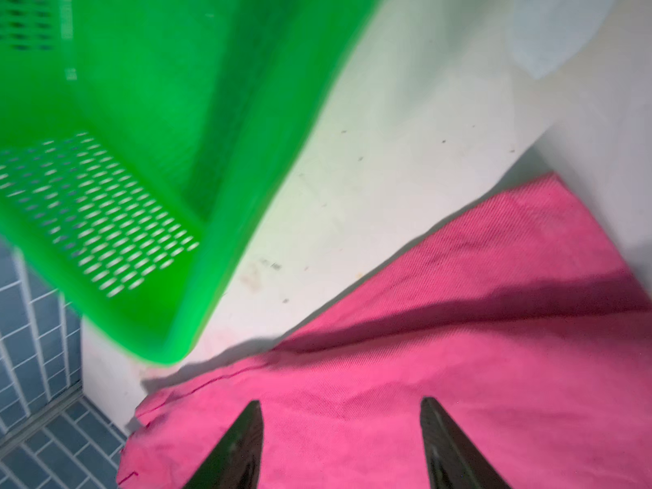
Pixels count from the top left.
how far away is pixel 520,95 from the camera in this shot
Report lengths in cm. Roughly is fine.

approximately 13cm

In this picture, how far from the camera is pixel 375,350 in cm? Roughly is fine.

approximately 22cm

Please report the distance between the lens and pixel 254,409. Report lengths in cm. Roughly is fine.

approximately 9cm

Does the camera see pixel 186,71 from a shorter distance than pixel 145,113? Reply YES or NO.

YES

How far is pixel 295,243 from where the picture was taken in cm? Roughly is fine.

approximately 22cm

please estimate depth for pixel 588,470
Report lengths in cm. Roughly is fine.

approximately 18cm

